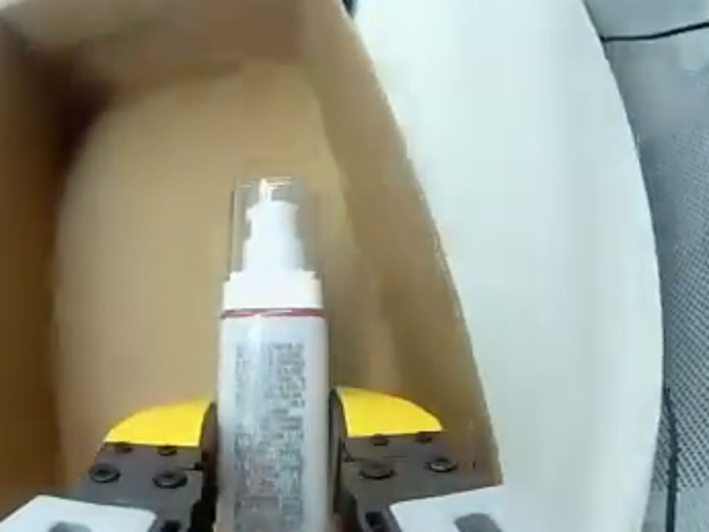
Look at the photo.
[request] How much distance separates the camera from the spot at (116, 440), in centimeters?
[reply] 7.9
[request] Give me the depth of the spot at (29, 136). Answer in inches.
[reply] 6.4
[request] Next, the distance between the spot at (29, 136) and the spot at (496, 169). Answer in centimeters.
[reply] 24.2
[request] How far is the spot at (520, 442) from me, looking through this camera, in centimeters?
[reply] 17.6
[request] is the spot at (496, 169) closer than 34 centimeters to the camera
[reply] Yep
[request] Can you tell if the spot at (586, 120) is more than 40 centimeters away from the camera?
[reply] Nope
